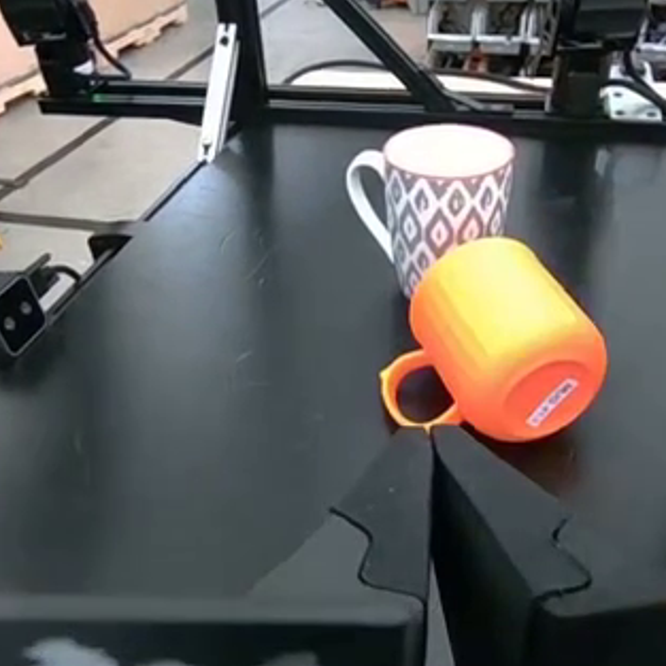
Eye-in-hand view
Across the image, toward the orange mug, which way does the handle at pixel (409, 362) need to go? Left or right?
right
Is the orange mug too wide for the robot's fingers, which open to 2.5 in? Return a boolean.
True
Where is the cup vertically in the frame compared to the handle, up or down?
up
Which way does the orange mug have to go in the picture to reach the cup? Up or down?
up
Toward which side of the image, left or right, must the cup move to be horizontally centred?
left
